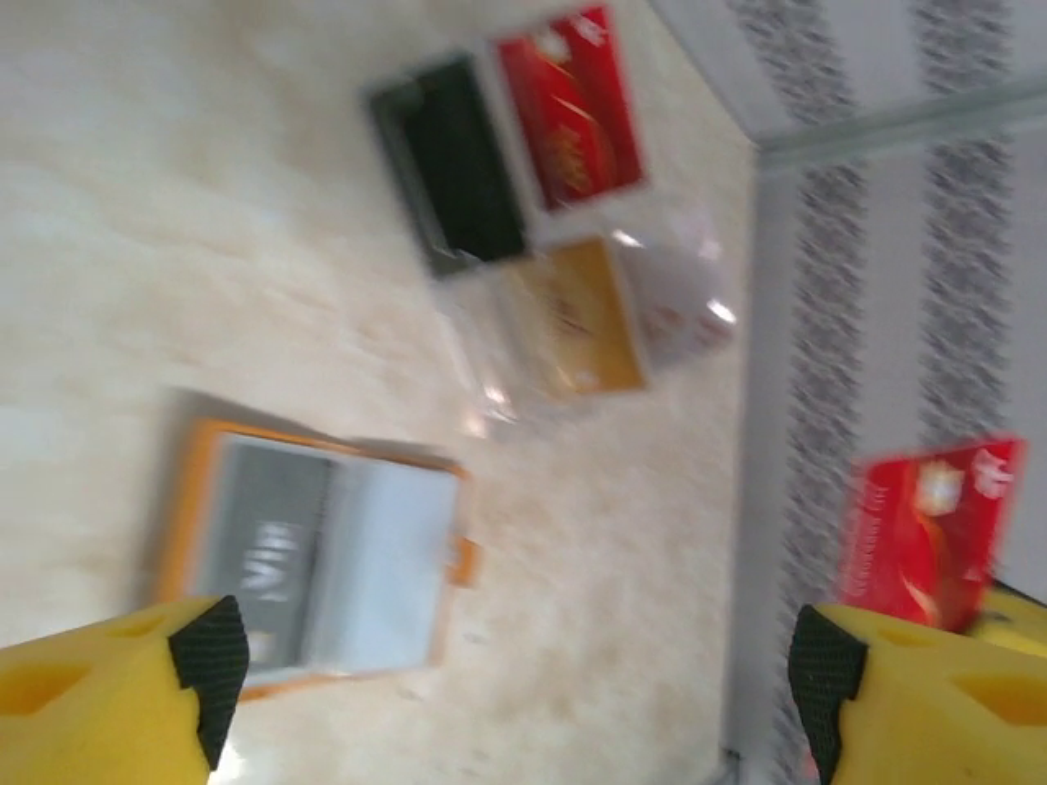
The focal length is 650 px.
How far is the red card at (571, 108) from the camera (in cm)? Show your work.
Physical span: about 5.0 cm
Edge pixels: (521, 123), (623, 93)
Span in the image = sqrt((623 - 521)^2 + (123 - 93)^2) = 106 px
Distance from the camera = focal length * physical span / span in the image = 650 * 5.0 / 106 = 30.7 cm
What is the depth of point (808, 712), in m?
0.093
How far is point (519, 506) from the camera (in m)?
0.398
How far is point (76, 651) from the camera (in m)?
0.072
